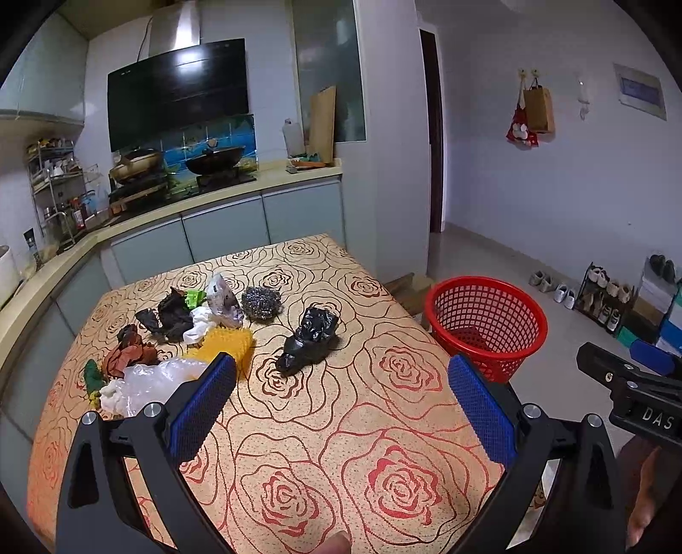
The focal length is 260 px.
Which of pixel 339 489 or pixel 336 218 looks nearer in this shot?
pixel 339 489

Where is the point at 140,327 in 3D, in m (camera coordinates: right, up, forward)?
(-0.365, -0.080, 0.369)

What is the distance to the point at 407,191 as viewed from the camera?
1.048m

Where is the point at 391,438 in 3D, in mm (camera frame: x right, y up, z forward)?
(46, -142, 207)

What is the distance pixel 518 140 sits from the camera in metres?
1.355

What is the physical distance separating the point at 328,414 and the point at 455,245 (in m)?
2.202

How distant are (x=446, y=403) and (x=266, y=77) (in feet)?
5.832

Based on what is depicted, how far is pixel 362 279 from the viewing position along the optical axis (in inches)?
17.92

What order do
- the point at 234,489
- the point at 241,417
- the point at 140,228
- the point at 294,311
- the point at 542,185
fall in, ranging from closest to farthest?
1. the point at 234,489
2. the point at 241,417
3. the point at 294,311
4. the point at 140,228
5. the point at 542,185

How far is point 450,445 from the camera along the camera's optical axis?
191mm

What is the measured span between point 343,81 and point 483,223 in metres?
1.729

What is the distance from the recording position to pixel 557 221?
1.365 metres

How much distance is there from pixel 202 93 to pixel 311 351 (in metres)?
1.521

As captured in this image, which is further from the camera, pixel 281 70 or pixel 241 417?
pixel 281 70

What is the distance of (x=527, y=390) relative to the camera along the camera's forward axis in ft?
2.824

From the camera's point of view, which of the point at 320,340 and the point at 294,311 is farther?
the point at 294,311

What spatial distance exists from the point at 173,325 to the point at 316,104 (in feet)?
4.184

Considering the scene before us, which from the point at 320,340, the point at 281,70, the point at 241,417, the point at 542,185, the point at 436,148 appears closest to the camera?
the point at 241,417

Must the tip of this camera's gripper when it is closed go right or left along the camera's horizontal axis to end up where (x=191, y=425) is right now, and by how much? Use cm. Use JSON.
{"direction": "left", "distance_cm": 4.7}

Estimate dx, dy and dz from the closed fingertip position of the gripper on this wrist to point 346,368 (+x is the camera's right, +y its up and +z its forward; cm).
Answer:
(0.7, -6.2, 15.7)

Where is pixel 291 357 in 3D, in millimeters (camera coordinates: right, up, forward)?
(-55, -83, 284)

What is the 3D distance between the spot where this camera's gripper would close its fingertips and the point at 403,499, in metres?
0.150

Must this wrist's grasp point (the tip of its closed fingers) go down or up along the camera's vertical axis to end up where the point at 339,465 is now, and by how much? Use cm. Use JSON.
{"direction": "down", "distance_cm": 12.4}

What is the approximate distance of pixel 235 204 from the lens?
1.007m

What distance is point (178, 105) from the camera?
98.1cm

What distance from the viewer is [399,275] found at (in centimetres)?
124.6

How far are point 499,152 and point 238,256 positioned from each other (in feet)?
6.707
